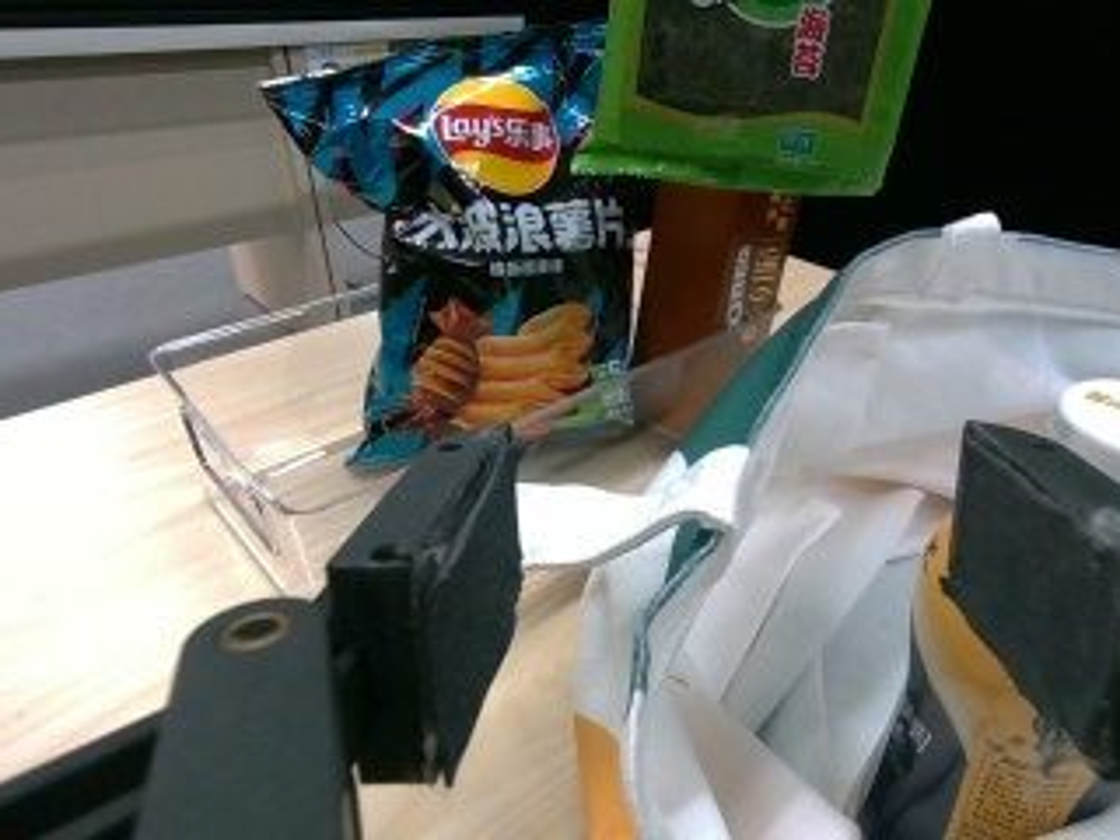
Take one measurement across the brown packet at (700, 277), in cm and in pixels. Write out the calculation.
True span ≈ 6.6 cm
Opposite edges: (648, 269), (780, 289)
Span in pixels = sqrt((780 - 648)^2 + (289 - 269)^2) = 134 px
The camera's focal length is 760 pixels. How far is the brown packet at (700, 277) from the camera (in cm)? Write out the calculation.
Depth = focal length * true span / span in pixels = 760 * 6.6 / 134 = 37.4 cm
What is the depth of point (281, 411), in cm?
42.4
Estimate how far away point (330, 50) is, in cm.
145.2
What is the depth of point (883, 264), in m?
0.256
